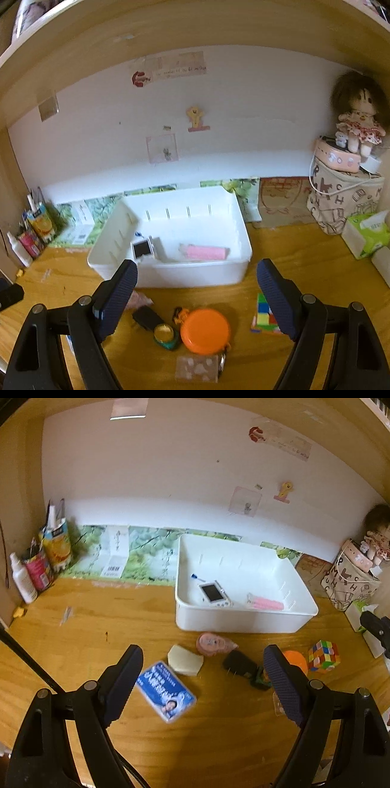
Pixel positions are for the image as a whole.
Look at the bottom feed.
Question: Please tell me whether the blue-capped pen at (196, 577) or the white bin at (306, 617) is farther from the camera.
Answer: the blue-capped pen

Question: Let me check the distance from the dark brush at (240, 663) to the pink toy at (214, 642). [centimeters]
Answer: around 6.0 cm

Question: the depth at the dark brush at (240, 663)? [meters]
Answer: around 0.300 m

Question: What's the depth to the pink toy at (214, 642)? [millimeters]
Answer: around 328 mm

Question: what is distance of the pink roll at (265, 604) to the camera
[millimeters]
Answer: around 429 mm

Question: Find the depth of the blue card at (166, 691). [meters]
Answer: around 0.237 m

